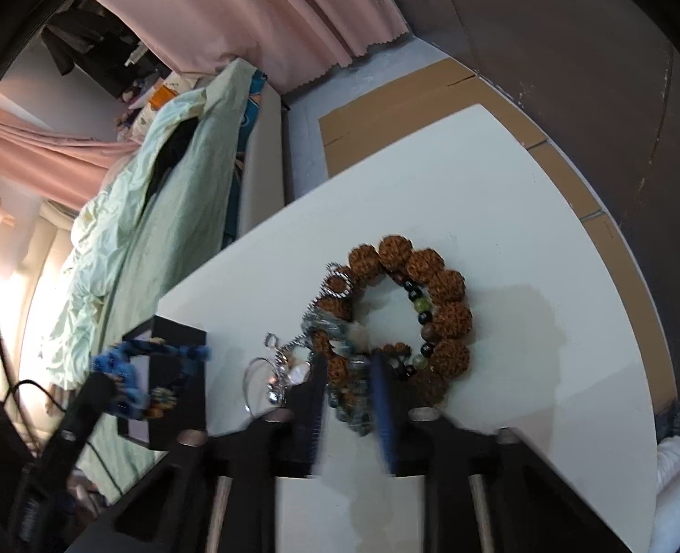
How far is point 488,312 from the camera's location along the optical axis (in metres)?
0.122

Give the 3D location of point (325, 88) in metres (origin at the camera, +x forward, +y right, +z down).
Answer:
(1.231, -0.080, -0.977)

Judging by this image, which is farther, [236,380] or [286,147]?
[286,147]

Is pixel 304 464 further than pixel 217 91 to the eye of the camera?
No

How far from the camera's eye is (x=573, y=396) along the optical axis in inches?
3.28

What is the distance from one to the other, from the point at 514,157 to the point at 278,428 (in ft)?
0.603

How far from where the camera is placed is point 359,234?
0.184 metres

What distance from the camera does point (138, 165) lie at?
60.1cm

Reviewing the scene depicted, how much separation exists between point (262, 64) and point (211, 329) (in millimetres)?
1436

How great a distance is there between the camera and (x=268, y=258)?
0.228 metres

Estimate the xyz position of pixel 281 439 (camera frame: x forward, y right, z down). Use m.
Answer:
(0.071, -0.017, 0.047)

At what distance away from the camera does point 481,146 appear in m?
0.153

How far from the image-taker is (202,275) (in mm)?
282

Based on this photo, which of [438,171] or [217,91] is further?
[217,91]

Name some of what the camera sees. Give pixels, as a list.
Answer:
- brown seed bracelet (434, 304)
- grey-green bead bracelet (352, 387)

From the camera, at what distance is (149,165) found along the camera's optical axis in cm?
57.1

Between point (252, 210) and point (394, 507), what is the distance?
0.650 meters

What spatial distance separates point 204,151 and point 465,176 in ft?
2.023
